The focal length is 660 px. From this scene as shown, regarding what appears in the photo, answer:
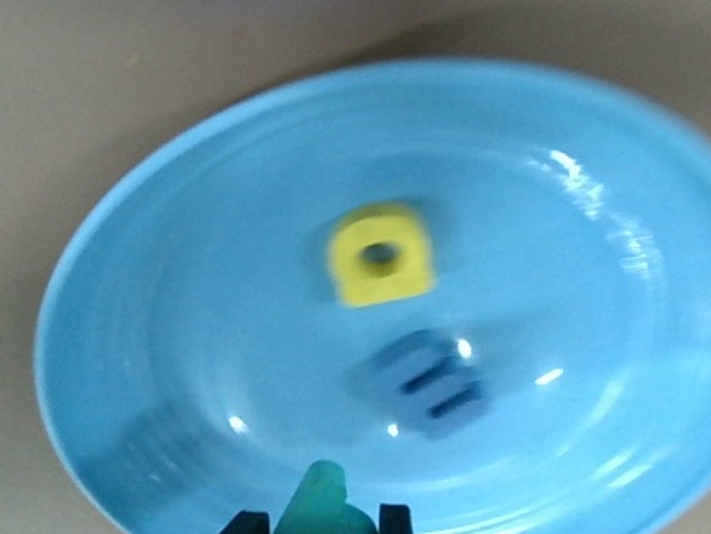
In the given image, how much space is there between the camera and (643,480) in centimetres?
20.8

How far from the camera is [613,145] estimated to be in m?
0.146

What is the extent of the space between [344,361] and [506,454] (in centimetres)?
6.8

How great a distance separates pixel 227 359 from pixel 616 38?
0.432ft

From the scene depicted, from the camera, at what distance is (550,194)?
16.5 cm

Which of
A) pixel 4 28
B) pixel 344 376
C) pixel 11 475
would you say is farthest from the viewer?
pixel 11 475

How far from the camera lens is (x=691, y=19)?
0.487 feet

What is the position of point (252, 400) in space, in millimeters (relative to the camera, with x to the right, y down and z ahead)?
(-32, 41, 202)

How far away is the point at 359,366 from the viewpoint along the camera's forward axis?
0.196 metres

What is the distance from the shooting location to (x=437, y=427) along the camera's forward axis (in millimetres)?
209

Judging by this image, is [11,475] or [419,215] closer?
[419,215]

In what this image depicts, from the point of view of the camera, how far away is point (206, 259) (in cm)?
17.1

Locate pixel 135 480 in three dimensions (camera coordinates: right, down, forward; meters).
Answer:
(-0.068, 0.066, 0.199)

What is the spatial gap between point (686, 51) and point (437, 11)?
0.059 meters

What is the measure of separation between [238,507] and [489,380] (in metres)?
0.096

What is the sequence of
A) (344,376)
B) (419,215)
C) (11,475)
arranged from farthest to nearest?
(11,475) → (344,376) → (419,215)

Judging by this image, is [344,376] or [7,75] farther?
[344,376]

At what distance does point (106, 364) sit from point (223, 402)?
0.039 m

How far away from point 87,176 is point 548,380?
142mm

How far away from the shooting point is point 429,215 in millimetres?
168

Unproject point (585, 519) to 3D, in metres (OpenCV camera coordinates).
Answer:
(0.078, 0.086, 0.220)

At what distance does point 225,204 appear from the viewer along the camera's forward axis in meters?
0.162

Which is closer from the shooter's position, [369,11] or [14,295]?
[369,11]
